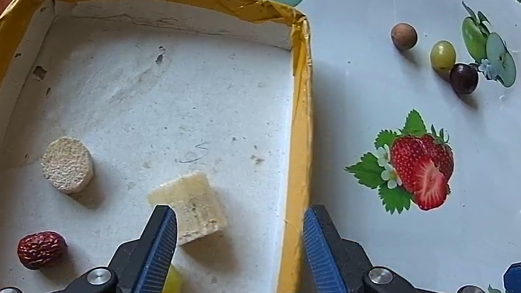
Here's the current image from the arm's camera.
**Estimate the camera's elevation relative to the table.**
18.3 centimetres

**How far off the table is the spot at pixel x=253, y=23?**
1.7 centimetres

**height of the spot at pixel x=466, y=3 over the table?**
1.6 centimetres

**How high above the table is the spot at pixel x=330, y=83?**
0.0 centimetres

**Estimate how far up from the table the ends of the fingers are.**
5.0 centimetres

